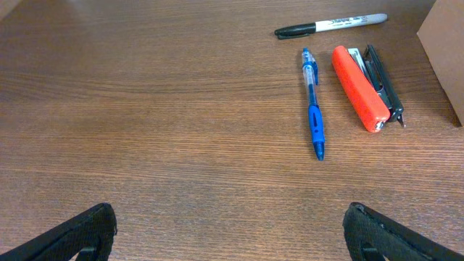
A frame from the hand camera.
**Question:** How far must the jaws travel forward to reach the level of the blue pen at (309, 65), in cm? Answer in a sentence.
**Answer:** The fingertips would draw level with the blue pen at (309, 65) after a forward move of 19.6 cm.

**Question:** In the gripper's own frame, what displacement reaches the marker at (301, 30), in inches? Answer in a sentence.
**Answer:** The fingertips will meet the marker at (301, 30) after a gripper-frame move of 3.4 in to the right, 2.2 in up and 9.9 in forward.

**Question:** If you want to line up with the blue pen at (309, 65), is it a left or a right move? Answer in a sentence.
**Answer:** Horizontally, the blue pen at (309, 65) is offset from the gripper to the right.

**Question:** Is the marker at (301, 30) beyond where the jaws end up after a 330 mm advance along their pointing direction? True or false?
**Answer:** False.

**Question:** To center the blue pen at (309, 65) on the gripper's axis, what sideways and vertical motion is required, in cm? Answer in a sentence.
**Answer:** The alignment correction needed for the blue pen at (309, 65) in the gripper's own frame is 8.6 cm to the right and 2.3 cm up.

